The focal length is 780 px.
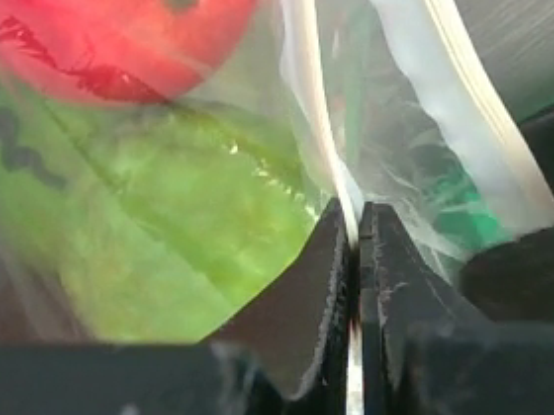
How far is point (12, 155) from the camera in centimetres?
30.5

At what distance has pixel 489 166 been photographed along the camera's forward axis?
0.16 m

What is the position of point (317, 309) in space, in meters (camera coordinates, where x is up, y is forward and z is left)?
(-0.012, 0.093, -0.005)

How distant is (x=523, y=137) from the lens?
0.507ft

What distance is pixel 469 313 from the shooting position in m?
0.09

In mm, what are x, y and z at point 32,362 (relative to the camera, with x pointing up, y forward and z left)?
(-7, 36, 10)

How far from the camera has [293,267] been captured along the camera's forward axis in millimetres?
110

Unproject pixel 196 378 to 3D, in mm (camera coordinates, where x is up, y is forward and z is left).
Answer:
(-7, 35, 3)

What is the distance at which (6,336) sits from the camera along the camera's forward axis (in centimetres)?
31.8

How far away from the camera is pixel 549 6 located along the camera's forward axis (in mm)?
411

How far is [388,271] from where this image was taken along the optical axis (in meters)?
0.11

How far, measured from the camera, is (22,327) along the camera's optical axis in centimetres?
31.8
